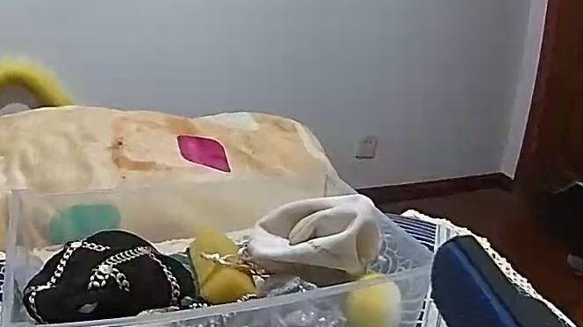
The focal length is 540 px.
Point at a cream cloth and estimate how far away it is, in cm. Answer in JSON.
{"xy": [320, 237], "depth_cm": 34.9}
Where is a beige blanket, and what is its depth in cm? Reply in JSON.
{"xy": [122, 160], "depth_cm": 81.6}
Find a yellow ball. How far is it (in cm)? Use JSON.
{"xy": [374, 303], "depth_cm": 29.1}
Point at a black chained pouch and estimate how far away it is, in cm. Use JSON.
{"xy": [105, 282], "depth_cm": 27.7}
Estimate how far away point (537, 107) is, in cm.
213.9
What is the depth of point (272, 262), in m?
0.34
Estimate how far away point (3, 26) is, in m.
1.53
